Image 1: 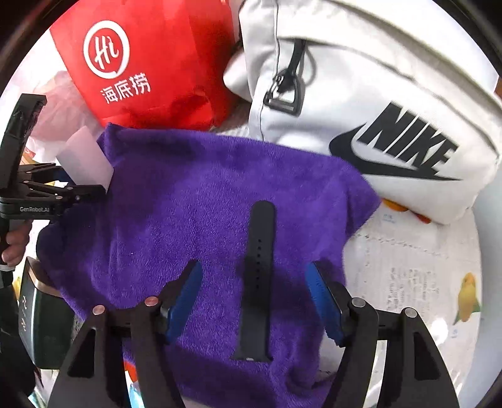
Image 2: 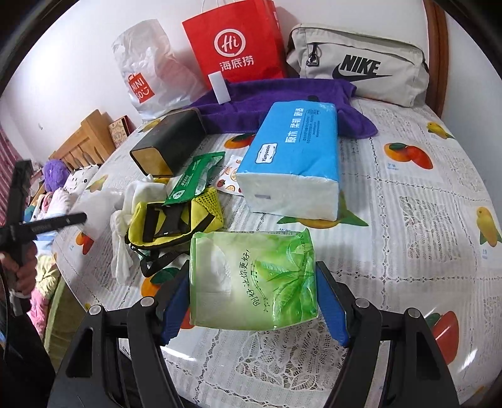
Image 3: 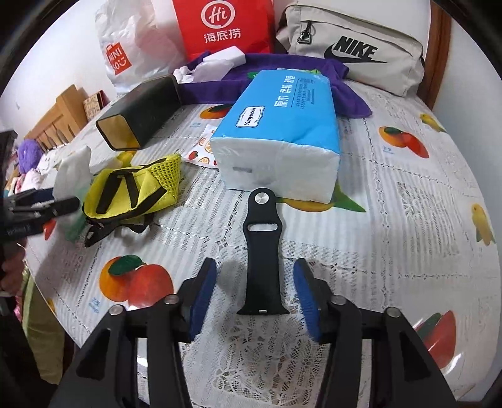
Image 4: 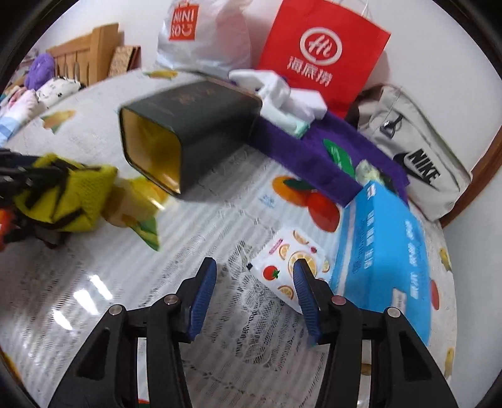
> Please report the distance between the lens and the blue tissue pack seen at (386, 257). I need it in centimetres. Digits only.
10.5
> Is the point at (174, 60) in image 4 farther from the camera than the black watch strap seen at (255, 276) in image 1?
Yes
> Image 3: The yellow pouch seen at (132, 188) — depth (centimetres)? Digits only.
14.7
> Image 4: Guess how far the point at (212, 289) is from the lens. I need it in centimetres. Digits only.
10.7
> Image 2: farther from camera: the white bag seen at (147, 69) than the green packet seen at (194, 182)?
Yes
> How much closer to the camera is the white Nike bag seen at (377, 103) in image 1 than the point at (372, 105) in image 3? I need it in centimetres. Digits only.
14.0
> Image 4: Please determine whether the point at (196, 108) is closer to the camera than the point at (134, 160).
Yes
